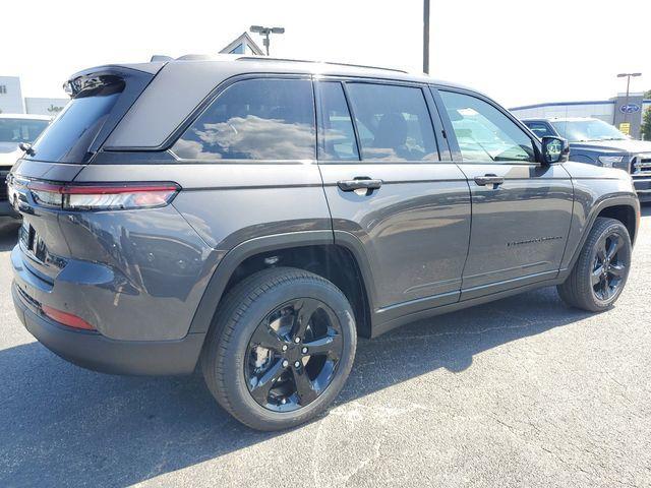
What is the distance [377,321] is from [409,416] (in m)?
0.55

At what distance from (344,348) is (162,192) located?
1291 millimetres

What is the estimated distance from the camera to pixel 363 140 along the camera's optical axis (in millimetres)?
2916

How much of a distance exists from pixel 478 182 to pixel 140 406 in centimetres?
246

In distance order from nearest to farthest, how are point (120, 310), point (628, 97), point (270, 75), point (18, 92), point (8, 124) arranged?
point (120, 310) → point (270, 75) → point (8, 124) → point (628, 97) → point (18, 92)

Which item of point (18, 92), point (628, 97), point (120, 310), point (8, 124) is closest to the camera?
point (120, 310)

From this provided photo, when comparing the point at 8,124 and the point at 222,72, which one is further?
the point at 8,124

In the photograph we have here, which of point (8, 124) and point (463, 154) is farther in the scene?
point (8, 124)

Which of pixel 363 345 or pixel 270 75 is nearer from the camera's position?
pixel 270 75

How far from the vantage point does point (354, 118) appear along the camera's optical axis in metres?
2.91

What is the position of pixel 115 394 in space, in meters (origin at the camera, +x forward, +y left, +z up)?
(3.02, 1.24, -0.89)

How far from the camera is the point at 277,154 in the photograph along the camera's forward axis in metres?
2.57

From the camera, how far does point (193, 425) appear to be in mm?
2719

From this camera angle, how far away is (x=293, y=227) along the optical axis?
2508mm

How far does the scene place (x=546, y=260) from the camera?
12.7ft

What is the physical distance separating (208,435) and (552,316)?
3052 millimetres

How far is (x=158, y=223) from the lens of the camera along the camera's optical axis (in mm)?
2164

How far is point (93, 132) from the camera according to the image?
7.43ft

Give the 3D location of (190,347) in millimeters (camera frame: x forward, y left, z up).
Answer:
(2363, 622, -477)

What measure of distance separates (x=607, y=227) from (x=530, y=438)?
2348mm

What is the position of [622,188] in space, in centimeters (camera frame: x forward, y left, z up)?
(428, -248, 46)

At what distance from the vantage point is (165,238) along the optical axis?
218 cm

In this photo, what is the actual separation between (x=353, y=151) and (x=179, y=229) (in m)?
1.11
